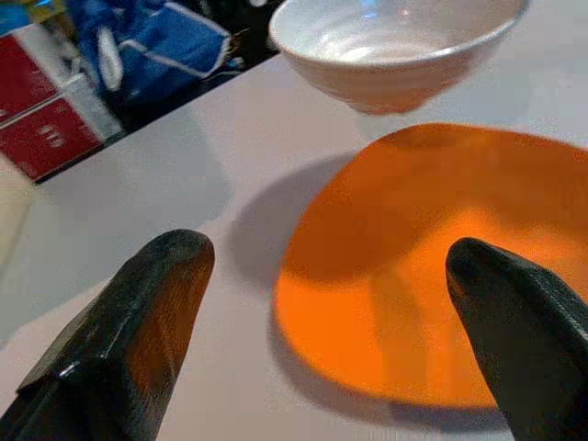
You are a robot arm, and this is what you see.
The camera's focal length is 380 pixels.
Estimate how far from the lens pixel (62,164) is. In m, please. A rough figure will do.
Roughly 0.71m.
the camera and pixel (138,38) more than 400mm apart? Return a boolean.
true
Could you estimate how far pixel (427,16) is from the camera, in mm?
281mm.
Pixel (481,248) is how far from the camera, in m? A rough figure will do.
It's about 0.09m away.
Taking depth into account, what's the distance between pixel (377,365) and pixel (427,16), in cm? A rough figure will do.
It's about 25cm.
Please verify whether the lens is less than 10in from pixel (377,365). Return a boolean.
true
